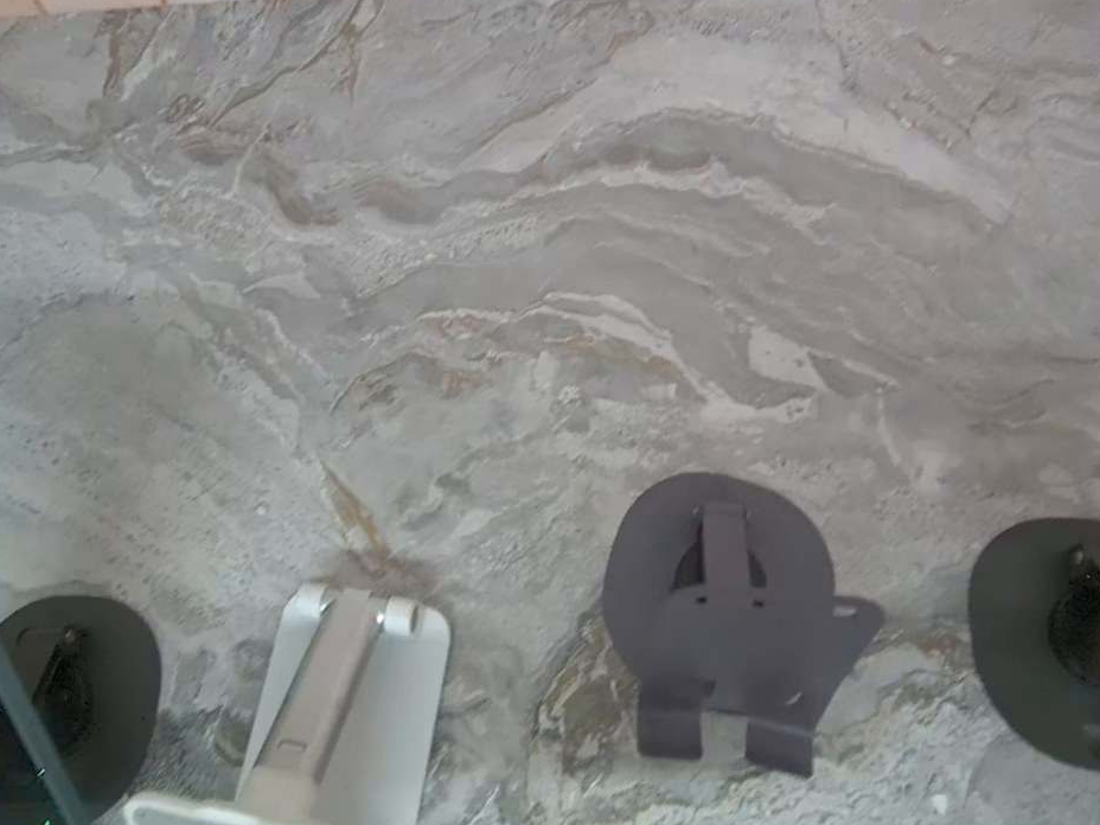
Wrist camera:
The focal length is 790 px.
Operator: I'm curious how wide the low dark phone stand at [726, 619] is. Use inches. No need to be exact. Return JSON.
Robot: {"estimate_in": 4}
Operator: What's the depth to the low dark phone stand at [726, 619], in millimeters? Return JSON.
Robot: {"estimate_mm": 219}
